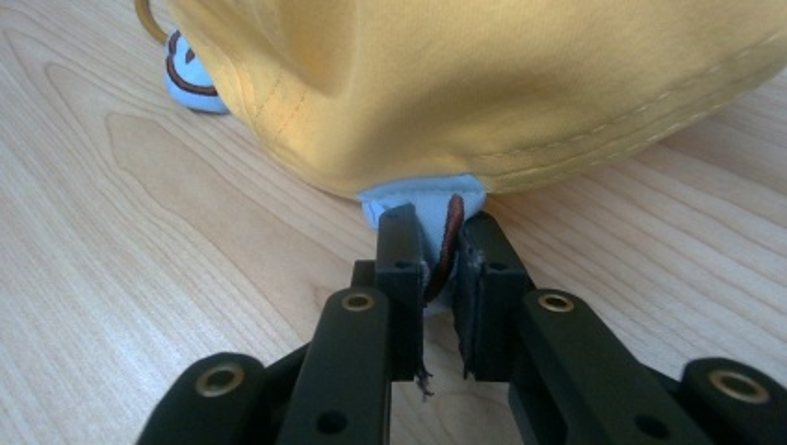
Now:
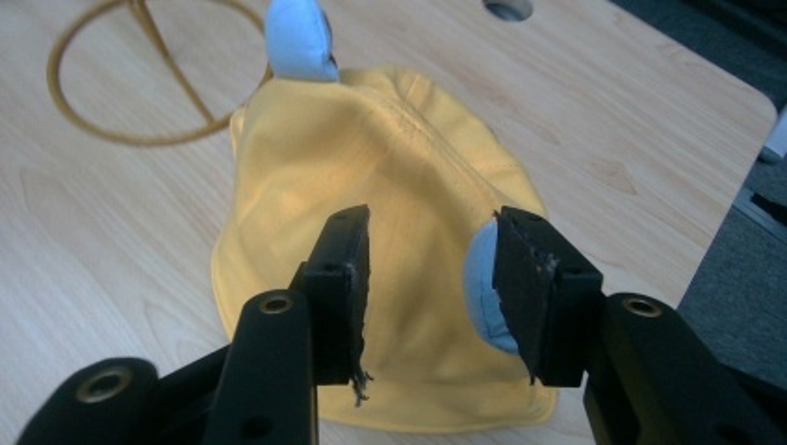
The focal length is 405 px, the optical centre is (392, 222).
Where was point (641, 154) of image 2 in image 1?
out of view
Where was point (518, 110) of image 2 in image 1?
out of view
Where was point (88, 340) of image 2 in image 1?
hidden
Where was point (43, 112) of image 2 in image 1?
[132, 45]
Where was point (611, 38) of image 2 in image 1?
out of view
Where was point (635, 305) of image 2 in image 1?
on the gripper
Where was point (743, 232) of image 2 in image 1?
out of view
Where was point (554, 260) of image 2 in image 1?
on the gripper
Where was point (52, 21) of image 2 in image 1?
out of view
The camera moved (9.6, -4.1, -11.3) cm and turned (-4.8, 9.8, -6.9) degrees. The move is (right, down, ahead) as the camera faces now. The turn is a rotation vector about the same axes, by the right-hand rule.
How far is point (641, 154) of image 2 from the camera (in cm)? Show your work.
In image 1: out of view, so can't triangulate
Depth by eye ≈ 32.1 cm
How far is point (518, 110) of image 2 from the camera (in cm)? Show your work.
In image 1: out of view, so can't triangulate
Depth by eye ≈ 32.7 cm
